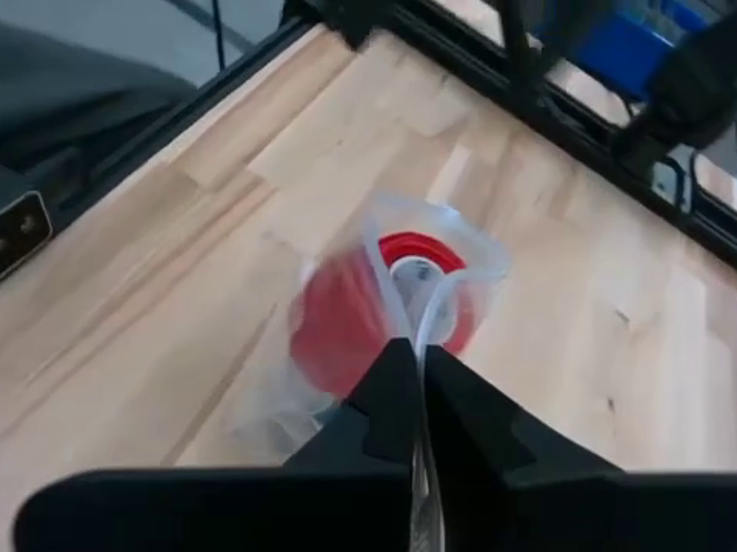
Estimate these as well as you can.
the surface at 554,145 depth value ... 55.0 centimetres
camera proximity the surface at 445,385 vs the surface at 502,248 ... the surface at 445,385
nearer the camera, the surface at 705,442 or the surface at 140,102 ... the surface at 705,442
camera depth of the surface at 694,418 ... 42.3 centimetres
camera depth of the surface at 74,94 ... 55.8 centimetres
